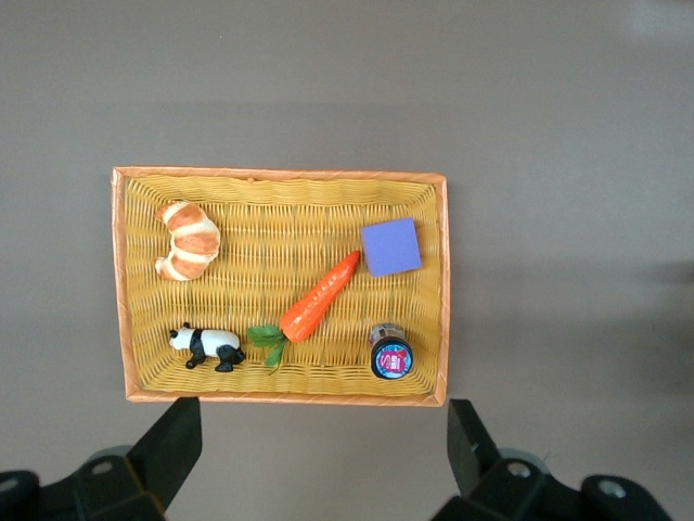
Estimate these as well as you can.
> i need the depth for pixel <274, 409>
~58.1 cm.
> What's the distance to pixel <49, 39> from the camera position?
~53.2 cm.
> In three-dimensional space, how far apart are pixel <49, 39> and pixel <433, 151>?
~51.2 cm.
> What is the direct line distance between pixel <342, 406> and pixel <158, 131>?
~44.2 cm.
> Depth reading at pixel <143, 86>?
~54.0 cm.
